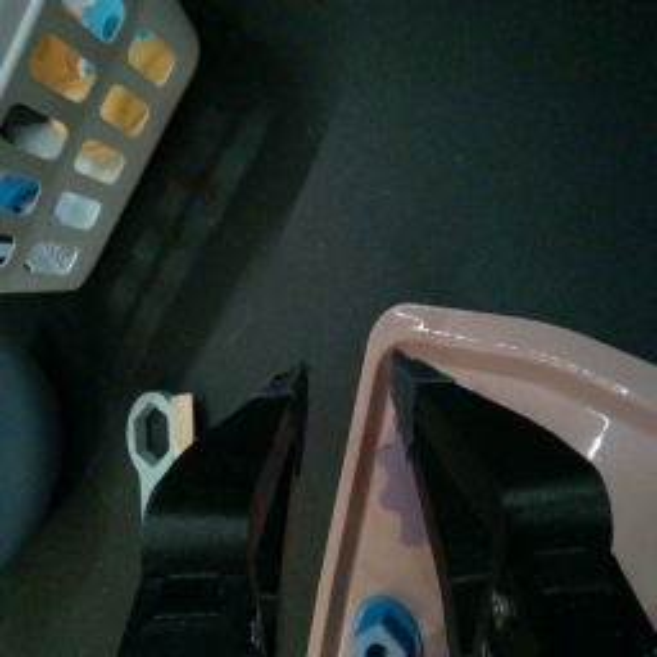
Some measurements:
Question: How far from the camera would you say the white wrench at (155, 432) is?
Answer: 25.1 cm

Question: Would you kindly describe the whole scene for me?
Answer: Two black gripper jaws reach over a dark surface, with a shiny pink tray on the right holding a blue ring-like piece and a flat purple shape. On the left are a pale wrench-shaped object beside a small tan block and part of a rounded dark object. A light grey basket with colourful contents sits in the upper left corner.

Question: checking depth order, the pink plate at (555, 406) or the point at (514, 624) nearer the camera?
Answer: The point at (514, 624)

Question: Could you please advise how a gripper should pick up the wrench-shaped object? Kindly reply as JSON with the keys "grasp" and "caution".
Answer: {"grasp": "Close the jaws gently across the narrow handle", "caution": "Avoid knocking the small block beside its ring-shaped end"}

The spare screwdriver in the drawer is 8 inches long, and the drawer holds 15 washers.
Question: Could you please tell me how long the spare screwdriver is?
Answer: 8 inches

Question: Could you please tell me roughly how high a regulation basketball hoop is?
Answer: About 10 feet (3.05 metres)

Question: For this image, determine the depth of the point at (445, 270).
Answer: 19.7 cm

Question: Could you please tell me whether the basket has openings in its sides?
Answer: Yes, the basket has openings in its sides.

Question: Estimate the camera's range to the point at (558, 32).
Answer: 18.5 cm

